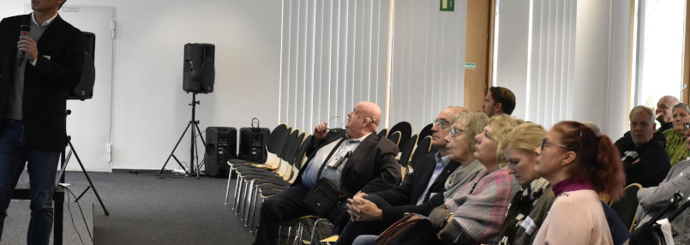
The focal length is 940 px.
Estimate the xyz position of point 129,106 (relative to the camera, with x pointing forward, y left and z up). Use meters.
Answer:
(12.77, 2.91, 0.21)

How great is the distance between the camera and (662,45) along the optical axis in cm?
1382

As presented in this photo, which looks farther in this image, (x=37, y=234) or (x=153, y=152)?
(x=153, y=152)

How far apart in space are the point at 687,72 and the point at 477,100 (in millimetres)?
3251

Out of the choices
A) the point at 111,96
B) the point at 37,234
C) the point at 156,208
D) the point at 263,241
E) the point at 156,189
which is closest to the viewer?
the point at 37,234

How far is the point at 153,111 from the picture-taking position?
42.1ft

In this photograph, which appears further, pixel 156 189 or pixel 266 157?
pixel 266 157

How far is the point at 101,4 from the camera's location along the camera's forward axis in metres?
12.6

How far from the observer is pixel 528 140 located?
10.5 feet

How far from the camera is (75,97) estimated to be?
5287 millimetres

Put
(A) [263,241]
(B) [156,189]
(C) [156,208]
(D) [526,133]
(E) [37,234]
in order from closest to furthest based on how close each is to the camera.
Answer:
1. (D) [526,133]
2. (E) [37,234]
3. (A) [263,241]
4. (C) [156,208]
5. (B) [156,189]

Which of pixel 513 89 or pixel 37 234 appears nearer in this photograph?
pixel 37 234

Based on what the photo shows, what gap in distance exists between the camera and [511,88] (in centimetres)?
1326

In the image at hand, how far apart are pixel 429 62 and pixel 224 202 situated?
435 cm

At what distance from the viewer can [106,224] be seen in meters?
7.91

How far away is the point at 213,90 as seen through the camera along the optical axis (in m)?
12.9

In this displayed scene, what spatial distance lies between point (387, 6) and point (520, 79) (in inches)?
86.8

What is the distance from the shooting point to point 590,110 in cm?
836

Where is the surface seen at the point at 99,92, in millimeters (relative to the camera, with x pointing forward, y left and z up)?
(12675, 3299, 407)

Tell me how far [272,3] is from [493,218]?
32.0 ft

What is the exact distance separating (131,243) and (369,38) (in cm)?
651

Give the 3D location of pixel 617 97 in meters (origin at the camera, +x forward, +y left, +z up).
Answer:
(8.50, -2.47, 0.23)

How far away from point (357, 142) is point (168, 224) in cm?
286
